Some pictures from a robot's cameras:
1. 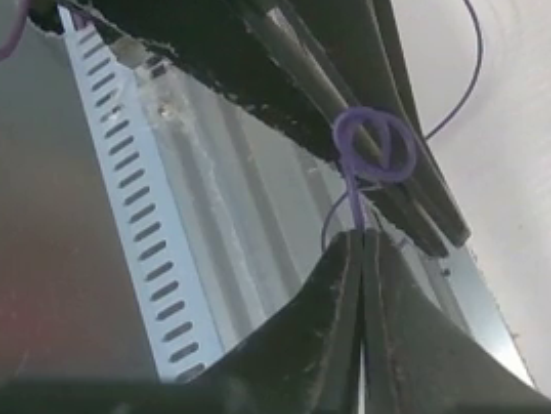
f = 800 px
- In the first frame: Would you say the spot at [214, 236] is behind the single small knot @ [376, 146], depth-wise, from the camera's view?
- Yes
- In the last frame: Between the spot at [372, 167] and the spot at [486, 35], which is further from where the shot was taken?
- The spot at [486, 35]
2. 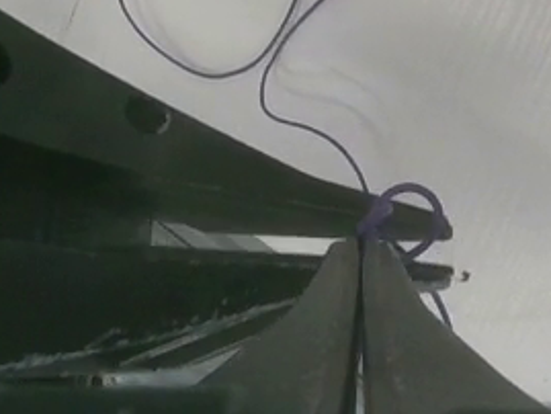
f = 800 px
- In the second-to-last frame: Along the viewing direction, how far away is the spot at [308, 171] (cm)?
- 38.8 cm
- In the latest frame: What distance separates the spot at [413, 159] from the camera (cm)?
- 34.6 cm
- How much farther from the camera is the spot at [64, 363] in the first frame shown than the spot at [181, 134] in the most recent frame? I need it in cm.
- 28.3 cm
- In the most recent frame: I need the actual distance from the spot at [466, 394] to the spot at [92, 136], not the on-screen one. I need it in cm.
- 8.5 cm
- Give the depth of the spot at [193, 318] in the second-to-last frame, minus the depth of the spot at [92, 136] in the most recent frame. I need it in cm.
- 26.0 cm
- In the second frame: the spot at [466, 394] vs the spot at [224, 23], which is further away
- The spot at [224, 23]
